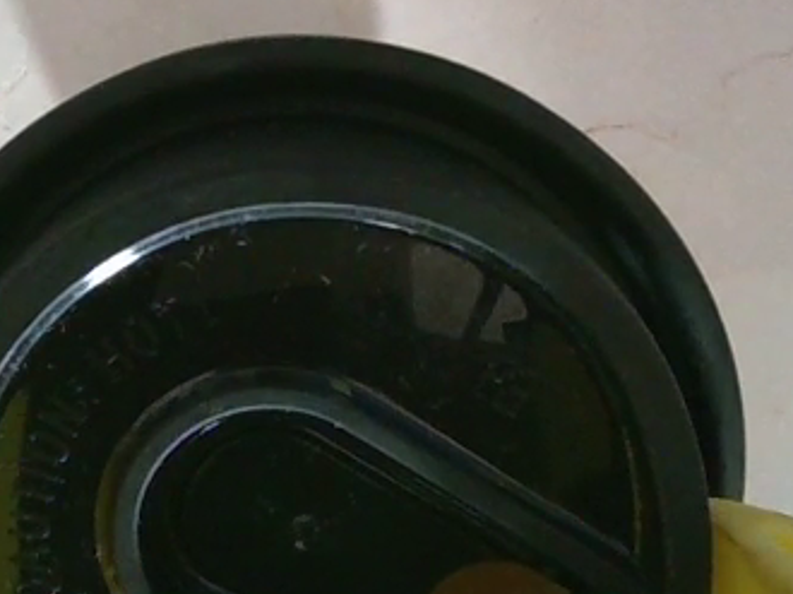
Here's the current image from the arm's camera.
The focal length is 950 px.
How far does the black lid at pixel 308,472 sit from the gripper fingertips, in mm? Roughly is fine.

about 13mm

